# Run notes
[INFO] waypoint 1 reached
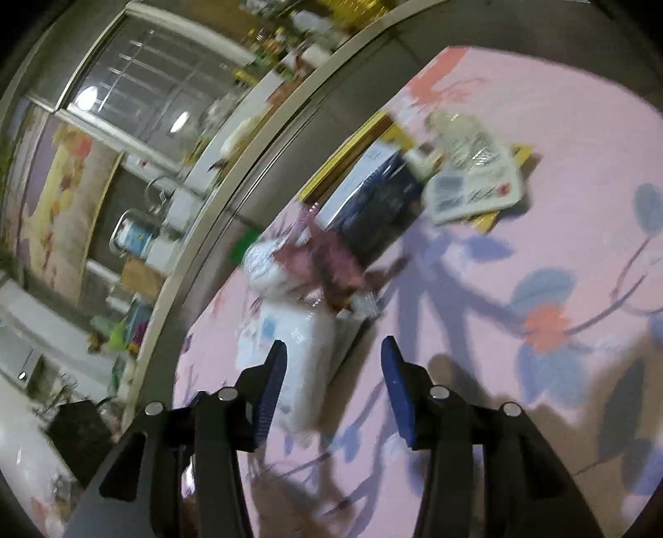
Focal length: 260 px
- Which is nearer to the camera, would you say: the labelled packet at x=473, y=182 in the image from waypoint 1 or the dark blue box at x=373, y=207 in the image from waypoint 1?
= labelled packet
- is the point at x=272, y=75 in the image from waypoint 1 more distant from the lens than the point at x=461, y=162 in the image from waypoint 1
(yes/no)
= yes
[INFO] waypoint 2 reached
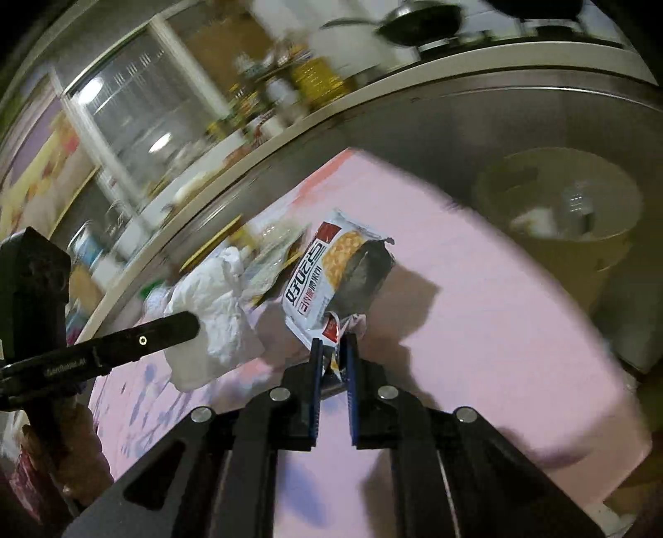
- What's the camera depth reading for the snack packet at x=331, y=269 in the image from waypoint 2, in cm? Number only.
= 11.6
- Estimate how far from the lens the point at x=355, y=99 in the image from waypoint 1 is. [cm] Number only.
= 61.1
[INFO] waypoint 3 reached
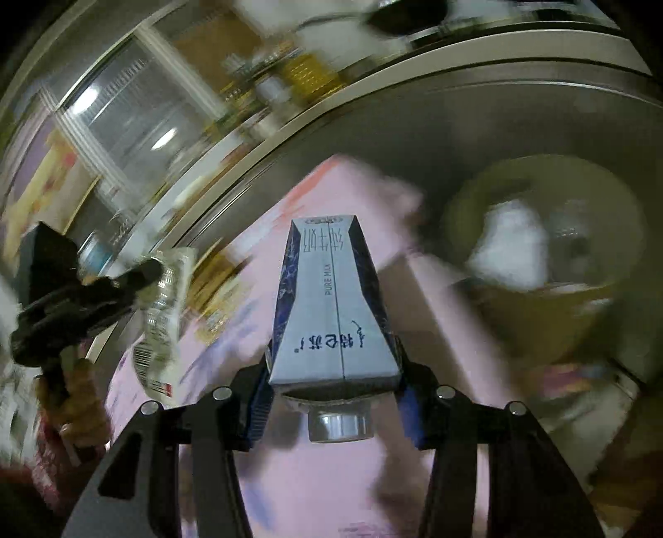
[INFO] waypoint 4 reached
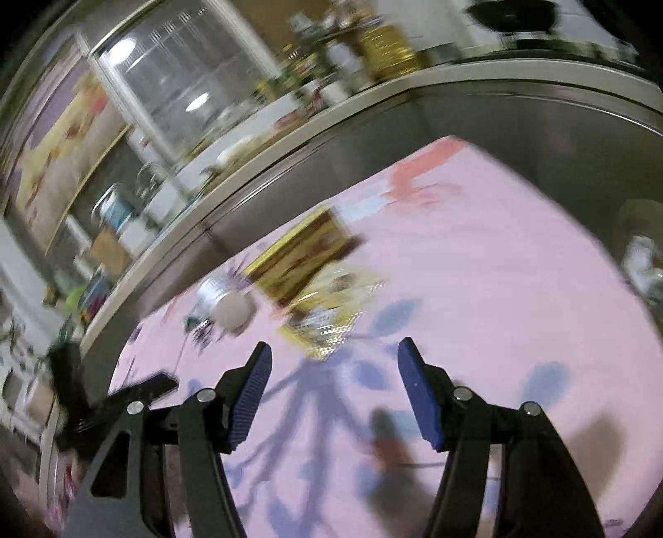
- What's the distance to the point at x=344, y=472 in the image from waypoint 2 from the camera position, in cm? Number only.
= 9.8
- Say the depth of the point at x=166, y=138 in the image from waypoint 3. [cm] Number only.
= 106.7
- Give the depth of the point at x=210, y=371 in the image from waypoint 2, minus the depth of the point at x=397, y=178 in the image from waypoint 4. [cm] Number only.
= -20.8
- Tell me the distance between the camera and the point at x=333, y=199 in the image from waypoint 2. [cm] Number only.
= 31.4
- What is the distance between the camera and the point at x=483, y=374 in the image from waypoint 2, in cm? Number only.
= 9.7
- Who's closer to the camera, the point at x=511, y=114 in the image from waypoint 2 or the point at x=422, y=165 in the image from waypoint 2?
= point at x=511, y=114 in the image from waypoint 2
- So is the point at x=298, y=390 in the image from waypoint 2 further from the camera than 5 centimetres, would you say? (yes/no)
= yes
